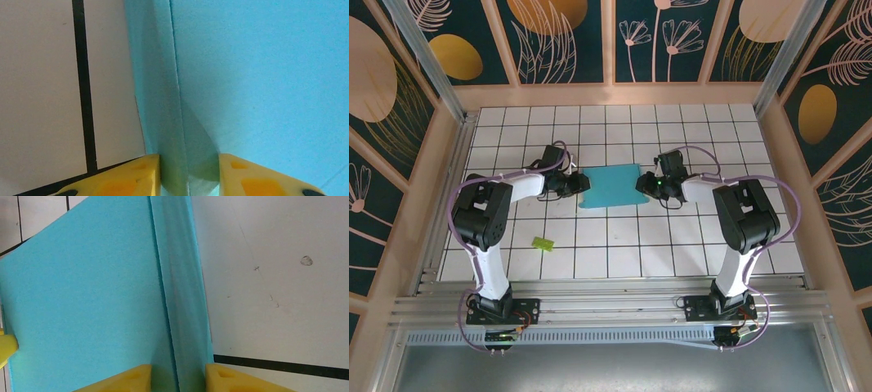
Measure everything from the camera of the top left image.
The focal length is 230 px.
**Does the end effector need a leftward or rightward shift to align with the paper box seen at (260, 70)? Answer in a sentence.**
With the gripper as reference, the paper box seen at (260, 70) sits to the right.

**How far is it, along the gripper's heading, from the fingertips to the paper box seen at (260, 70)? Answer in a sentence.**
The fingertips would draw level with the paper box seen at (260, 70) after a forward move of 1.3 in.

